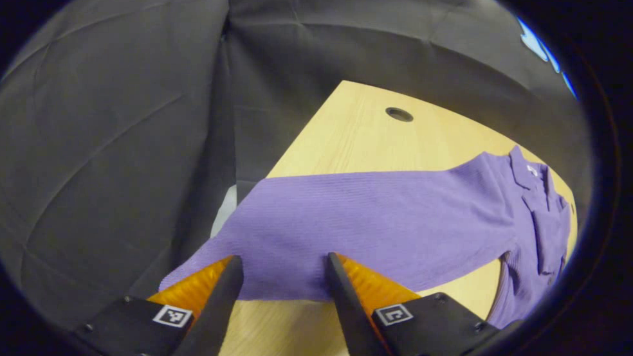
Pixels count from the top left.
**Question:** I'd like to know the distance between the outstretched sleeve near (361, 233) and the spot at (167, 301).
A. 8.3 centimetres
B. 26.4 centimetres
C. 47.0 centimetres
D. 14.8 centimetres
**Answer:** D.

**Question:** In terms of depth, which comes first from the camera: the spot at (232, 175) or the spot at (442, 226)?
A. the spot at (442, 226)
B. the spot at (232, 175)
**Answer:** A.

**Question:** Can you tell how far the outstretched sleeve near (361, 233) is from the camera?
A. 16.4 centimetres
B. 9.2 centimetres
C. 5.2 centimetres
D. 29.1 centimetres
**Answer:** A.

